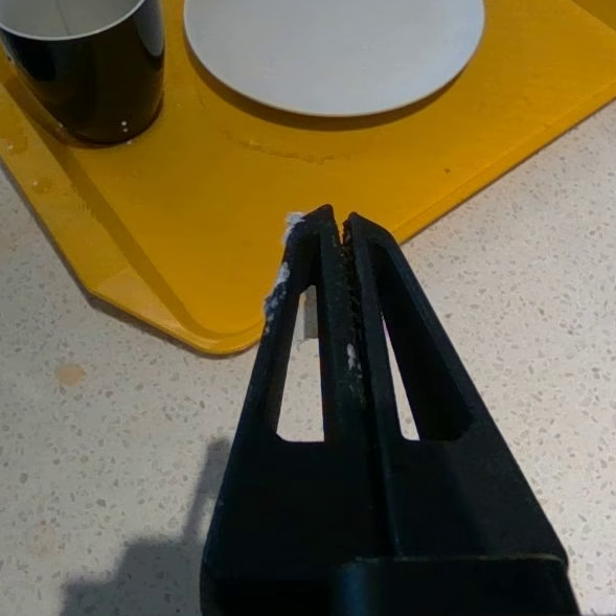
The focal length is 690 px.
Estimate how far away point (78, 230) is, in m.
0.375
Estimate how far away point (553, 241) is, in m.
0.402
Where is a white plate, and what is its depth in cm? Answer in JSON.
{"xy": [334, 8], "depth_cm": 49.1}
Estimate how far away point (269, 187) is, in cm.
42.5
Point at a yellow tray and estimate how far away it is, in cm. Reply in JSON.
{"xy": [162, 207], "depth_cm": 41.7}
